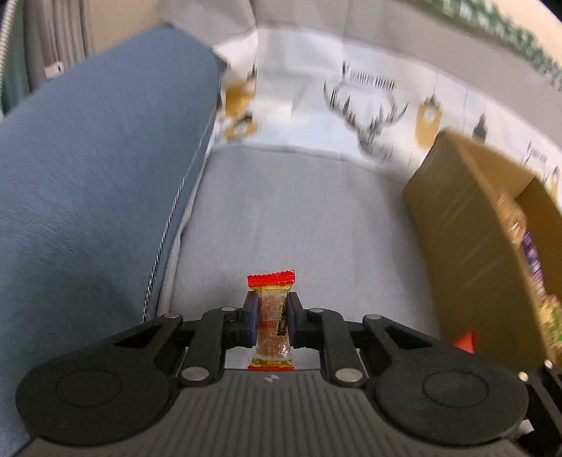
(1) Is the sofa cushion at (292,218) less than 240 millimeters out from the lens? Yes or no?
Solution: No
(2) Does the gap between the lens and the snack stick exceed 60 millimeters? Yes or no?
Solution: Yes
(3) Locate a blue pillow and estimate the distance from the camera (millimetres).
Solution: (87,176), 117 millimeters
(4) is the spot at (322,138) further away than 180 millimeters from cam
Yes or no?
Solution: Yes
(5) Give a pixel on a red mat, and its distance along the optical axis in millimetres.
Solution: No red mat in this image
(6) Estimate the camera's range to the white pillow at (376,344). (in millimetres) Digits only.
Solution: White pillow not found
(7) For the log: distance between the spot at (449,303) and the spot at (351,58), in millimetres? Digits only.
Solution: 450
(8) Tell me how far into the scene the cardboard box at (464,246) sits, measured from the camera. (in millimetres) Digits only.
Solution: 227
